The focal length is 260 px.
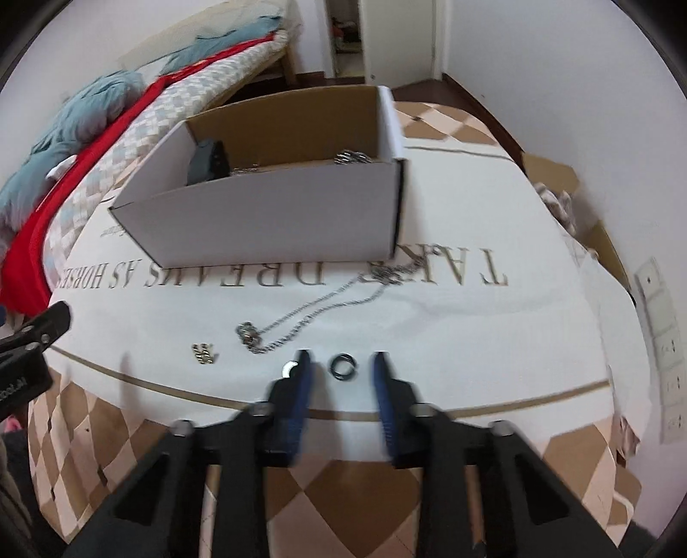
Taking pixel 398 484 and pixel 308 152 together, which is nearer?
pixel 398 484

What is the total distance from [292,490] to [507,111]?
4.870ft

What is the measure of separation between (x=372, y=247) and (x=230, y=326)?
9.5cm

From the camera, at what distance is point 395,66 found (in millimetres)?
1237

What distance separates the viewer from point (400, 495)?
0.314 feet

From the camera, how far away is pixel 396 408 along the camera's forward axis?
77 mm

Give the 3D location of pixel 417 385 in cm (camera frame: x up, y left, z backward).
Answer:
(-4.6, -3.8, -12.2)

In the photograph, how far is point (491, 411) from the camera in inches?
4.33

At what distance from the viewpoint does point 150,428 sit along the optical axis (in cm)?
11.6

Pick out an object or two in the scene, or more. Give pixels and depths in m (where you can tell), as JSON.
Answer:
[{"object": "white cardboard box", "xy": [275, 214], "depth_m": 0.128}, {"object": "silver necklace", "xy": [318, 309]}]

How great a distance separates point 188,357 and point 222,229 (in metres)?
0.079

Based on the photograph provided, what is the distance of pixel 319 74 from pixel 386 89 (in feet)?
7.122

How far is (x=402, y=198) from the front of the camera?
0.386 ft

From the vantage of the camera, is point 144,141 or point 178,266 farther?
point 144,141

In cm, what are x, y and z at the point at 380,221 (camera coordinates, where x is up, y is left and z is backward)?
(3.6, -2.0, -12.9)

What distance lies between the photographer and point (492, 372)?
12.0cm

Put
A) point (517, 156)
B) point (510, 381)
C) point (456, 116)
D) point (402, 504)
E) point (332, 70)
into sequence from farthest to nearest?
point (332, 70)
point (517, 156)
point (456, 116)
point (510, 381)
point (402, 504)

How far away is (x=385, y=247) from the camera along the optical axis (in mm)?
148
